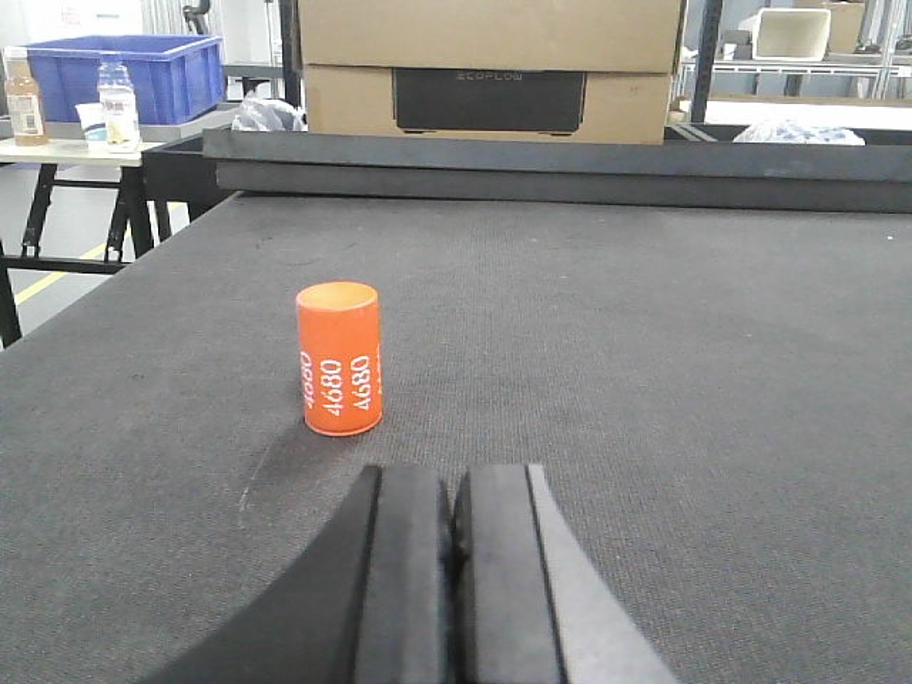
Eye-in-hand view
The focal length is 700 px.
- the orange cylinder maximum length: 0.089 meters
